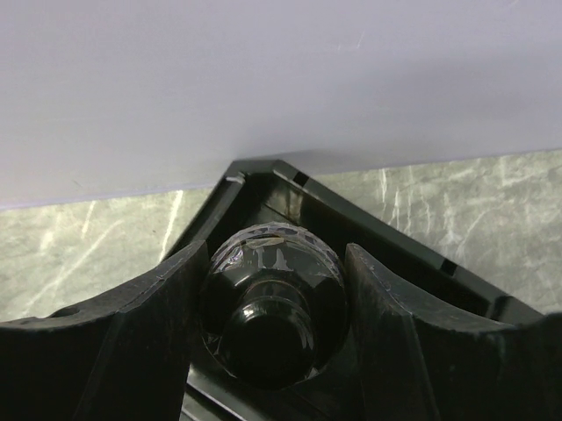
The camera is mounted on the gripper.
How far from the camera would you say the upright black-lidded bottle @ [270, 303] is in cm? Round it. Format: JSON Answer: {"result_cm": 10}
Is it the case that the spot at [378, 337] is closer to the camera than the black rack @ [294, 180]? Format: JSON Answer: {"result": true}
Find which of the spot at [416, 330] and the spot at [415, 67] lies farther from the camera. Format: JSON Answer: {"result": "spot at [415, 67]"}
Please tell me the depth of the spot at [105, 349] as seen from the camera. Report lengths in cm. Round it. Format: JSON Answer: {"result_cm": 7}
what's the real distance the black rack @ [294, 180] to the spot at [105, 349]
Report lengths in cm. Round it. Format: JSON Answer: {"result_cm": 13}
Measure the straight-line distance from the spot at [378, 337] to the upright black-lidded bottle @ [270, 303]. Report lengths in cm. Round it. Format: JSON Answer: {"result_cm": 3}
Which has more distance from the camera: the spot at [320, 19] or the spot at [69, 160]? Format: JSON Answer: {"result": "spot at [69, 160]"}
